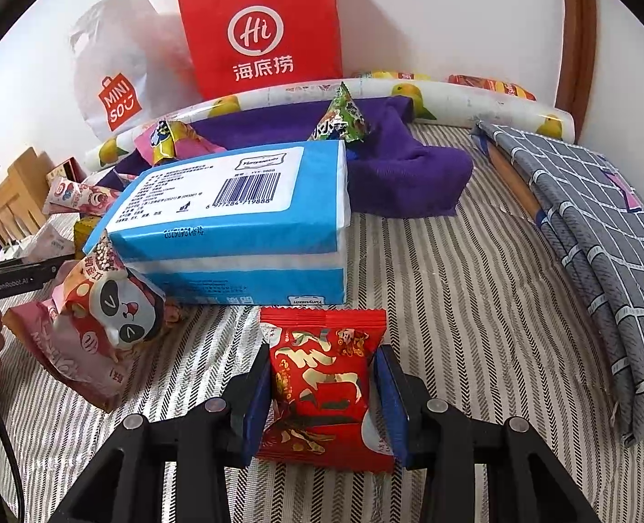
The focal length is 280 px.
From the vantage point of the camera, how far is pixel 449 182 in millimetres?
176

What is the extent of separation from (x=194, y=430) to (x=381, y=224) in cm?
16.9

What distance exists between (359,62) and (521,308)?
0.487 meters

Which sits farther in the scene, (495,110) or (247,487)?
(495,110)

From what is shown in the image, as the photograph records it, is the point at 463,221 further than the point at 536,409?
Yes

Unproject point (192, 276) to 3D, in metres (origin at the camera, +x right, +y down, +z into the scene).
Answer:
(-0.067, 0.007, 0.136)

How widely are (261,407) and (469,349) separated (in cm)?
10.1

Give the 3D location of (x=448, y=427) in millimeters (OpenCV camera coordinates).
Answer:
(34, 44, 61)

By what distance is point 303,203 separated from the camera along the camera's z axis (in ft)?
0.385

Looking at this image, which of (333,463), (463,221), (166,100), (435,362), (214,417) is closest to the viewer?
(214,417)

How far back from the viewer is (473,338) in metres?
0.125

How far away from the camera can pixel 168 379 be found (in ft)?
0.404

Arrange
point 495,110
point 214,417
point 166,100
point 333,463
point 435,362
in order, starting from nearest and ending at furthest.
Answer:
1. point 214,417
2. point 333,463
3. point 435,362
4. point 495,110
5. point 166,100

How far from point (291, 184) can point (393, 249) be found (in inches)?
3.21

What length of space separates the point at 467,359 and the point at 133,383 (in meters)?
0.179

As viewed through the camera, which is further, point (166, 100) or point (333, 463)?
point (166, 100)

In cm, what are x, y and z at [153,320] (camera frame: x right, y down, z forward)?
(-8.7, 2.9, 12.3)

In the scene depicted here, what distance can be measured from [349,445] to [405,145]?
0.219 m

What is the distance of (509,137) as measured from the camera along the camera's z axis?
222 mm

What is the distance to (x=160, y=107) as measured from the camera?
1.208 feet

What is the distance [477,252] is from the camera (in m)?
0.166

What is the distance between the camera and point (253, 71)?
350 millimetres

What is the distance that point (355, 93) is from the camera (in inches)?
12.64
